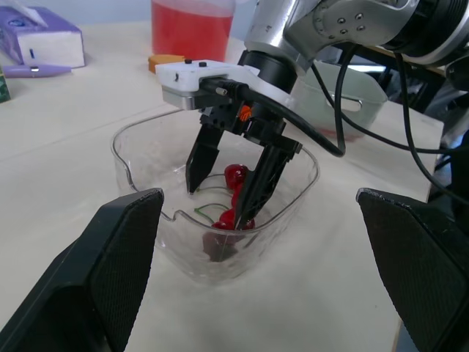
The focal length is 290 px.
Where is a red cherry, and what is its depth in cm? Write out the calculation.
Pixel: (235, 172)
Edge pixels: (230, 189), (238, 164)
Apparent size = √((238 − 230)² + (189 − 164)²) = 26 px
Actual size ≈ 2.7 cm
Depth = focal length × actual size ÷ apparent size = 290 × 2.7 ÷ 26 = 30.1 cm
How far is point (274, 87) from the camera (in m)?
0.219
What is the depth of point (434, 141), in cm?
54.7
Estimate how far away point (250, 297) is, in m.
0.226
